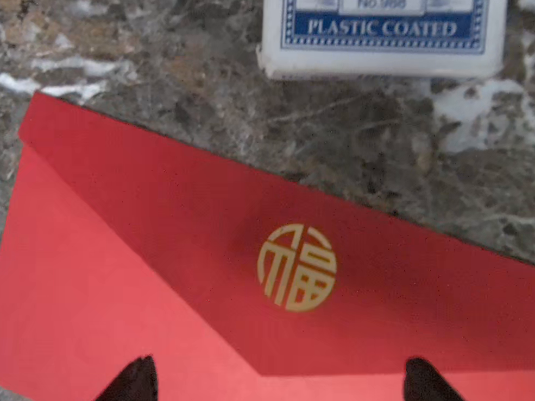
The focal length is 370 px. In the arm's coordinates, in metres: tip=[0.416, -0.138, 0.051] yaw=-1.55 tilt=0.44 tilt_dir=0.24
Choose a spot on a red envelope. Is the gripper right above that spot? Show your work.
Red envelope: at (281, 293)
Going straight down, the gripper lands at: (277, 334)
Error right in the picture ≈ 0.001 m
Error up in the picture ≈ 0.011 m
Picture right, in the arm's axes = (cos(yaw), sin(yaw)) = (cos(-1.55), sin(-1.55)) = (0.021, -1.000)
Picture up, in the arm's axes = (-sin(yaw), cos(yaw)) = (1.000, 0.021)
Move = error right × picture right + error up × picture up = 0.001 × (0.021, -1.000) + 0.011 × (1.000, 0.021) = (0.011, -0.001) m
New position = tip + move = (0.416, -0.138) + (0.011, -0.001) = (0.427, -0.139) m
Distance to move = √(0.011² + (-0.001)²) = 0.011 m
Lined up (within 0.02 m)? 0.011 < 0.02, so yes
